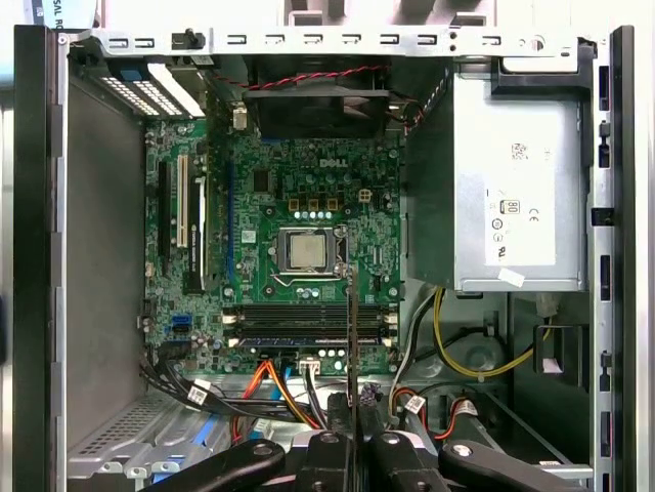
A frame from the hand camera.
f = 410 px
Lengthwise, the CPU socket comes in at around 2.6 in.
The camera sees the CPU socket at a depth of 15.0 in.
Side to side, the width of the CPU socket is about 1.8 in.
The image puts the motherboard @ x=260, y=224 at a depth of 15.3 in.
